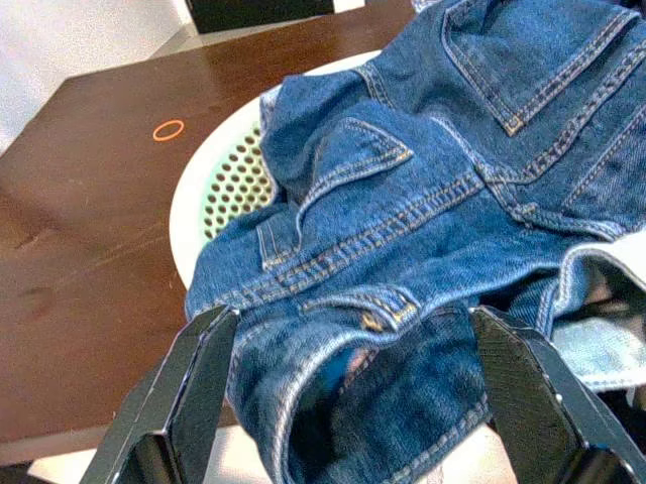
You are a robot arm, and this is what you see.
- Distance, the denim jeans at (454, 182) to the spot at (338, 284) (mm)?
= 111
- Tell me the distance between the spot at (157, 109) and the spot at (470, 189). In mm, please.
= 535
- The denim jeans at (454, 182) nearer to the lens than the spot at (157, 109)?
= yes
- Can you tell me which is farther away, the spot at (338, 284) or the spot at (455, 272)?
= spot at (338, 284)
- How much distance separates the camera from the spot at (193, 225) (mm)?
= 248
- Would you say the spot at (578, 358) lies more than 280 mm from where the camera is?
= no
